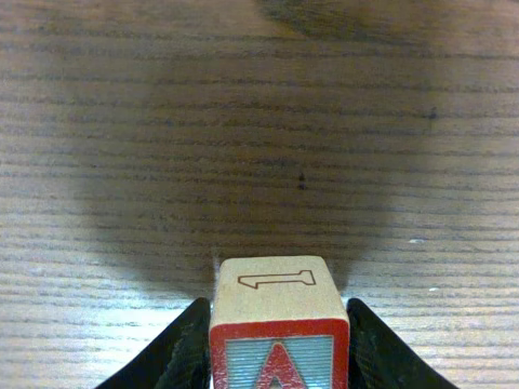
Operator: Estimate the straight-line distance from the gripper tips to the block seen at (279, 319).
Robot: 25 mm.
